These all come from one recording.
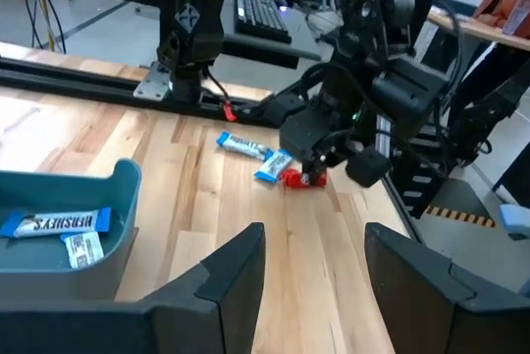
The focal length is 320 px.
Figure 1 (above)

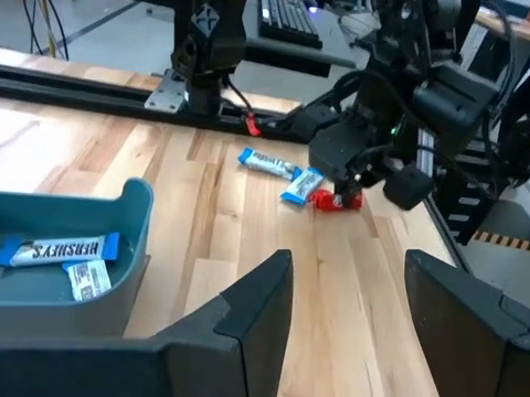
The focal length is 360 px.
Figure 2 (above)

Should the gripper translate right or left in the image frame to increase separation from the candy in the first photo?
right
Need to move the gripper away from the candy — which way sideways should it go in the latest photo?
right
